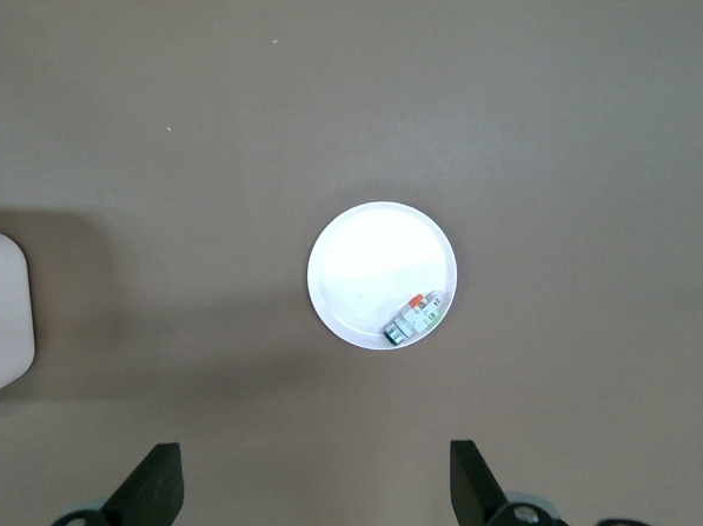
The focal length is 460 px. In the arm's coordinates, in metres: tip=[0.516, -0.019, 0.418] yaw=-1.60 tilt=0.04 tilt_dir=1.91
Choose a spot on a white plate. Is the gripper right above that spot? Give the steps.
White plate: at (382, 253)
Going straight down, the gripper lands at: (348, 288)
Offset right in the image ≈ 0.043 m
Offset up in the image ≈ 0.043 m
Image right, in the arm's axes = (cos(yaw), sin(yaw)) = (cos(-1.60), sin(-1.60)) = (-0.029, -1.000)
Image up, in the arm's axes = (-sin(yaw), cos(yaw)) = (1.000, -0.029)
Move = offset right × image right + offset up × image up = 0.043 × (-0.029, -1.000) + 0.043 × (1.000, -0.029) = (0.042, -0.044) m
Target = tip + move = (0.516, -0.019) + (0.042, -0.044) = (0.558, -0.063) m
Distance to move = √(0.042² + (-0.044)²) = 0.061 m
Lined up (within 0.02 m)? 0.061 ≥ 0.02, so no
